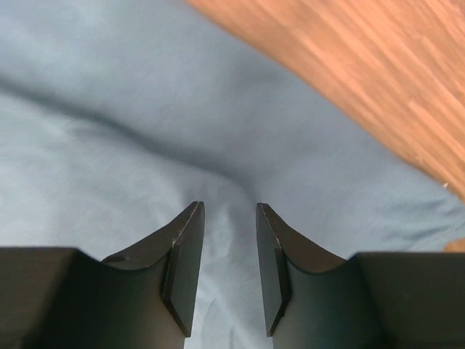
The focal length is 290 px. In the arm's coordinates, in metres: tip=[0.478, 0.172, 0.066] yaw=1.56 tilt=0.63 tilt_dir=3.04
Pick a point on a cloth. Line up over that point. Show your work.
Cloth: at (139, 113)
Spot straight below the gripper: (224, 185)
Offset right in the picture: about -0.053 m
Offset up in the picture: about 0.046 m
Picture right, in the arm's axes = (cos(yaw), sin(yaw)) = (cos(1.56), sin(1.56)) = (0.011, 1.000)
Picture up, in the arm's axes = (-sin(yaw), cos(yaw)) = (-1.000, 0.011)
Move = offset right * picture right + offset up * picture up = -0.053 * (0.011, 1.000) + 0.046 * (-1.000, 0.011) = (-0.047, -0.052) m
Target = tip + move = (0.478, 0.172) + (-0.047, -0.052) = (0.431, 0.120) m
Length of the move = sqrt((-0.047)^2 + (-0.052)^2) = 0.070 m
Already lined up (within 0.02 m)? 0.070 >= 0.02, so no
